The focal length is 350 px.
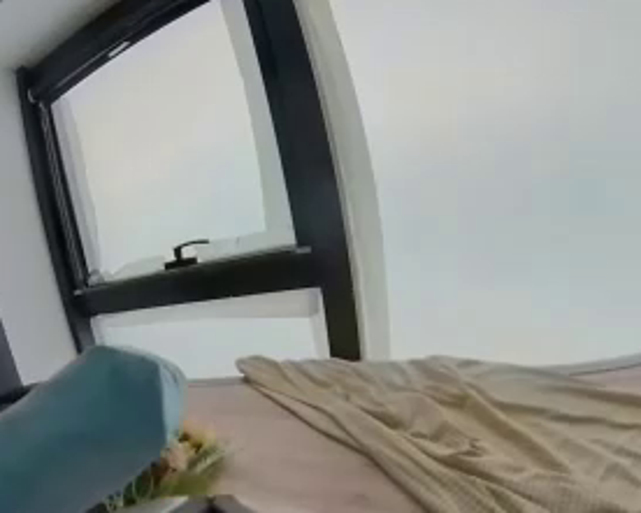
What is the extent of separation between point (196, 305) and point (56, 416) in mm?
945

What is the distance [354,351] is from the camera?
0.842 meters

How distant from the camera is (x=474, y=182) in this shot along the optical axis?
850 millimetres

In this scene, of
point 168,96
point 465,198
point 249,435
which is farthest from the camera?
point 168,96

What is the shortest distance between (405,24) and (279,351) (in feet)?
2.961

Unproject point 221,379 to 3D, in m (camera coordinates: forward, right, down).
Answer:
(0.604, -0.175, 0.227)

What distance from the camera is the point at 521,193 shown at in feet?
2.738

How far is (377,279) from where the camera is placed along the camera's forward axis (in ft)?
2.973

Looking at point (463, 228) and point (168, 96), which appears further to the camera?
point (168, 96)

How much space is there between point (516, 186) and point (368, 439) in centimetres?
71.4

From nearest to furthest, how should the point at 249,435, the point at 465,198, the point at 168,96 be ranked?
the point at 249,435 → the point at 465,198 → the point at 168,96

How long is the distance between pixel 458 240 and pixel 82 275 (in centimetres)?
115.6

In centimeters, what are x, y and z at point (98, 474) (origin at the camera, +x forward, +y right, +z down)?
(9.7, -8.0, 8.2)

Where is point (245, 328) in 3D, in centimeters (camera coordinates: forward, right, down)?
(97.7, -21.0, 20.4)

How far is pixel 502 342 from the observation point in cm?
87.3

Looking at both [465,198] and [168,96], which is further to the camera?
[168,96]

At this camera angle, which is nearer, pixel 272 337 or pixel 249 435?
pixel 249 435

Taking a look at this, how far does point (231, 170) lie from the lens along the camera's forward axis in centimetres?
95.3

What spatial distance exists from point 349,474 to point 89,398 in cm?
30.8

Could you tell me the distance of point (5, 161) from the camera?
0.845 m

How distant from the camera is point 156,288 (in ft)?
3.230

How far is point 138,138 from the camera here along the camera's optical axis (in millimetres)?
986

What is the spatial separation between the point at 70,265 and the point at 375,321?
100.2cm
